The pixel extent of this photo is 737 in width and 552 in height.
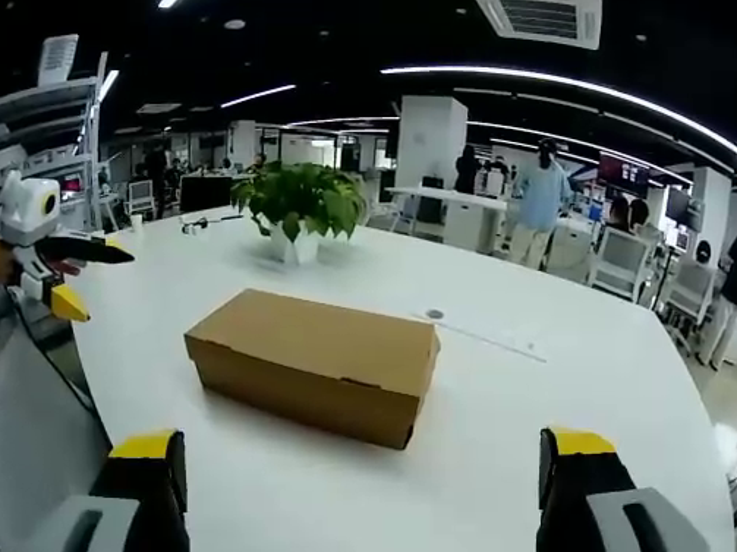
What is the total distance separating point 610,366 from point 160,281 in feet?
3.589

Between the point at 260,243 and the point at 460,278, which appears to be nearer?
the point at 460,278

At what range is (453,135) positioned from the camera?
5.275 metres

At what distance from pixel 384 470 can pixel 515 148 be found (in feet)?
22.428

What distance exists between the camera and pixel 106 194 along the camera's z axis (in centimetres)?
377.1

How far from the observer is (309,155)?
596.8 cm

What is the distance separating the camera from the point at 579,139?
459.1 cm

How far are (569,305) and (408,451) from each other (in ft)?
2.242

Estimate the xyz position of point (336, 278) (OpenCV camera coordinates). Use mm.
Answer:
(-82, 7, 784)

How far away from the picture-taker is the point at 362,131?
5.738m

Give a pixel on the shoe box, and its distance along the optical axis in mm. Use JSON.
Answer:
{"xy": [312, 366], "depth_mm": 310}

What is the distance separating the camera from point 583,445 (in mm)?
74

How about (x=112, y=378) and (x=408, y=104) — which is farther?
(x=408, y=104)

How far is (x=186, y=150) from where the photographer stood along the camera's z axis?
17.797ft

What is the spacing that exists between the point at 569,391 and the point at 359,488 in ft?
1.220

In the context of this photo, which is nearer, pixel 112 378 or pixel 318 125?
pixel 112 378

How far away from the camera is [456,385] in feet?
1.393

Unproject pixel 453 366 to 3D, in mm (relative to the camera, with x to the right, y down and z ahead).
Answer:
(137, 144, 468)
